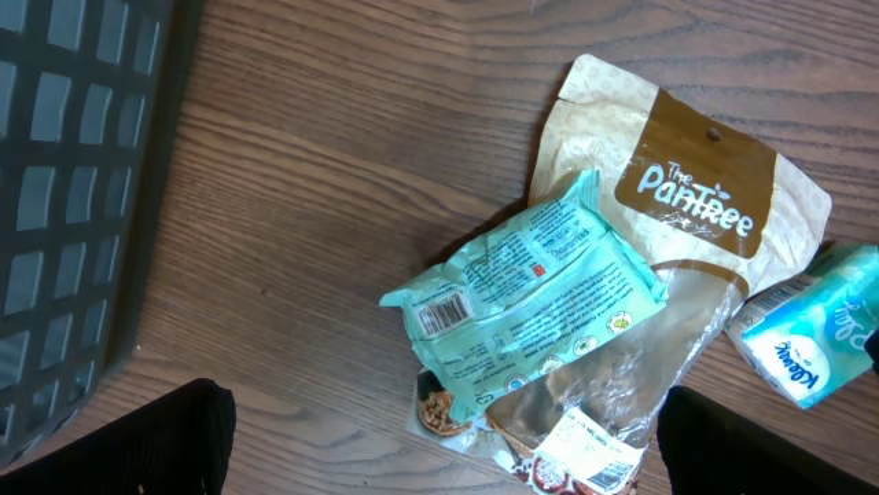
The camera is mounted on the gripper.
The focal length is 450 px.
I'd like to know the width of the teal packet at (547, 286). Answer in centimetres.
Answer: 7.2 cm.
